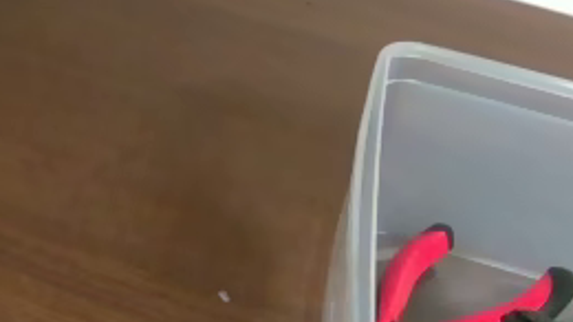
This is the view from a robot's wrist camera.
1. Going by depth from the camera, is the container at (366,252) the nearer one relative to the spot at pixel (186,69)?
yes
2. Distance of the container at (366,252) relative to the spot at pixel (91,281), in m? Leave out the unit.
0.139
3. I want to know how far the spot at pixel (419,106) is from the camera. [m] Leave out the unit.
0.328
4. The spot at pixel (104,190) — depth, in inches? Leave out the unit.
13.4
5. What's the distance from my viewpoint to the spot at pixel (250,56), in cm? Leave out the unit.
46.2
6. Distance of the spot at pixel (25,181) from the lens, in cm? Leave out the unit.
33.1
